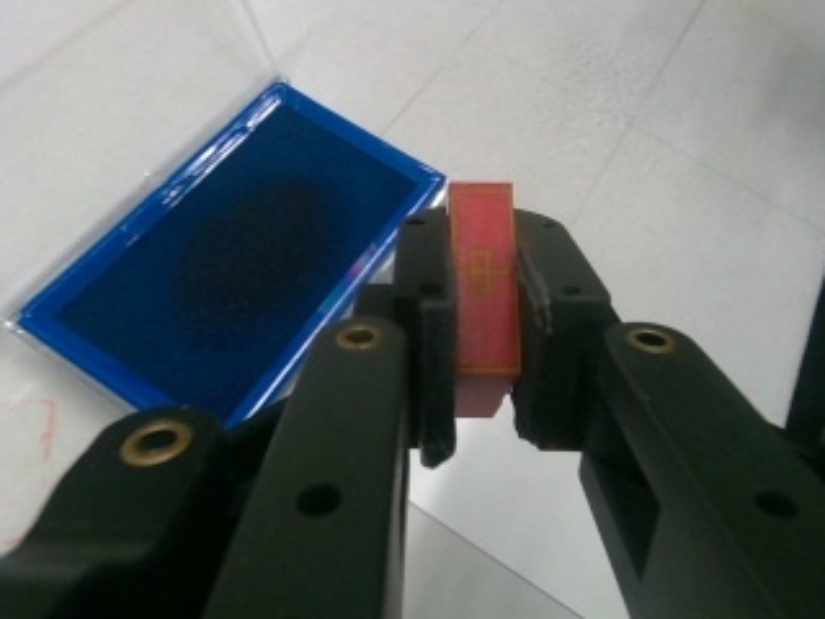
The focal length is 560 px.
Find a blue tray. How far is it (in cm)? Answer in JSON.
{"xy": [186, 310], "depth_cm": 18.5}
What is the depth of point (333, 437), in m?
0.061
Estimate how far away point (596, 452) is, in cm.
8.5
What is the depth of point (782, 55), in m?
0.312
